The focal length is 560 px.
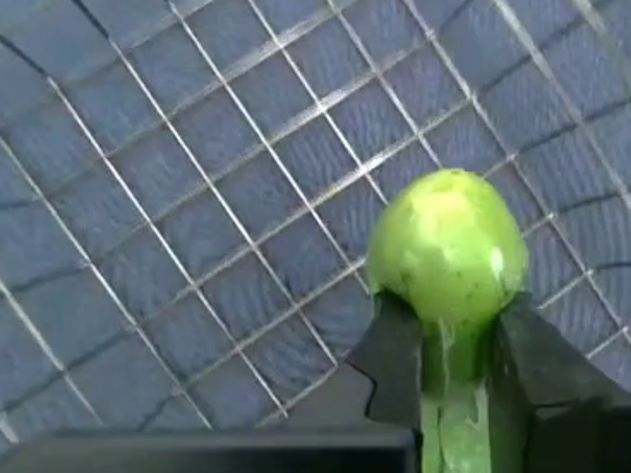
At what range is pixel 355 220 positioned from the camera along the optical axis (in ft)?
0.704

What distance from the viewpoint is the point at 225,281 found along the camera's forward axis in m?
0.213

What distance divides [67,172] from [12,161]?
0.062 feet

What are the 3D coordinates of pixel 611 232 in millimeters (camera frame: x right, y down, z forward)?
(121, -2, 216)

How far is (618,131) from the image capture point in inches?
8.46

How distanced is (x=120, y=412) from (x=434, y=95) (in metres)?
0.168

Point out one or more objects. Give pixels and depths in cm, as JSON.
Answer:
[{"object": "cucumber", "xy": [446, 261], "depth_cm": 9.3}]

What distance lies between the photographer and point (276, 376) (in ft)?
0.704

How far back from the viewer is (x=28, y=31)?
0.210 metres

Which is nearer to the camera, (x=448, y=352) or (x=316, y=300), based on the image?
(x=448, y=352)

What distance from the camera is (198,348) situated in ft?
0.700

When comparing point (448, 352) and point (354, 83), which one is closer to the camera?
point (448, 352)

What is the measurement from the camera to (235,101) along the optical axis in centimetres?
21.3

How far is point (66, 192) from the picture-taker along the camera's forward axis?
21.1 cm

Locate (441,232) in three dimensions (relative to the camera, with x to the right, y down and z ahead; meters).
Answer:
(0.022, -0.001, 0.096)

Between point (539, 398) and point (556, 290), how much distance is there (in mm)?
170

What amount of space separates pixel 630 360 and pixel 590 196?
0.070 metres
